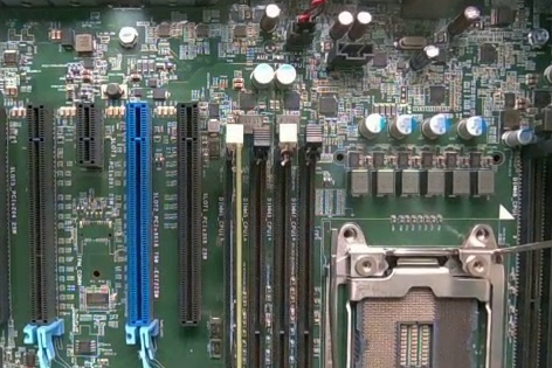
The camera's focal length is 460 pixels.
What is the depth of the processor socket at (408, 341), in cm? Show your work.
Physical size: about 7.3 cm
Opposite edges: (334, 341), (503, 343)
Apparent size = sqrt((503 - 334)^2 + (343 - 341)^2) = 169 px
Depth = focal length * physical size / apparent size = 460 * 7.3 / 169 = 19.9 cm
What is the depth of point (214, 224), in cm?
19.4
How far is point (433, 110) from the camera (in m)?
0.19
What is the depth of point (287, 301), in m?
0.19
